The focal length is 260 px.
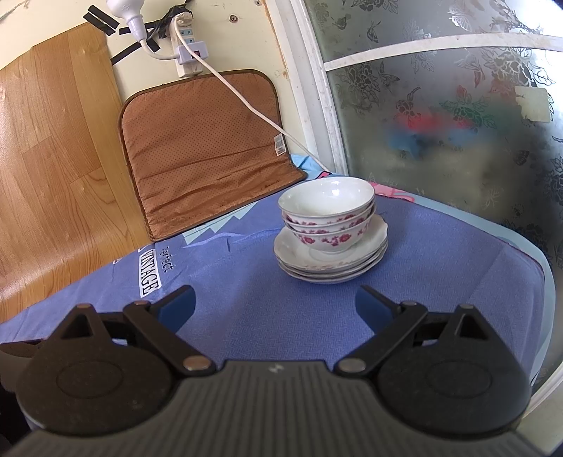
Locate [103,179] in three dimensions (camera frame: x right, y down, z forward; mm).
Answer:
(-364, -100, 462)

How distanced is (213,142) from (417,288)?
19.03 inches

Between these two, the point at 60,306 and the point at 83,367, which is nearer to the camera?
the point at 83,367

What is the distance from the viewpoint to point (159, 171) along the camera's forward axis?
501 mm

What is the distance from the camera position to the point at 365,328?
0.603 ft

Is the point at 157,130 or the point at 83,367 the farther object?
the point at 157,130

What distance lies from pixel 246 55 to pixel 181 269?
513 millimetres

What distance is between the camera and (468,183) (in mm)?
377

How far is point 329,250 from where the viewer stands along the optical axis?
0.738 feet

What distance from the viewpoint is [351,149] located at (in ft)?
2.047

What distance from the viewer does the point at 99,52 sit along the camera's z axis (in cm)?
36.3

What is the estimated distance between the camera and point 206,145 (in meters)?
0.530

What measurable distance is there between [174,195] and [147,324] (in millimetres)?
497

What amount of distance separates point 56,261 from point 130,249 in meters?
0.203

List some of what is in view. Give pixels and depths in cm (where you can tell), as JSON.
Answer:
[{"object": "white cable", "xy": [240, 96]}, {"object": "power strip", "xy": [189, 70], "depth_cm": 45.2}, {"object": "frosted flowered window", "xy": [440, 105]}, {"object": "brown cushion", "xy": [203, 148], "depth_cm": 53.0}]

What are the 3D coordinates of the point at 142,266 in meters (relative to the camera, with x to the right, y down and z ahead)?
(-0.217, 0.065, 0.386)

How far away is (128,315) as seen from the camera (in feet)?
0.251
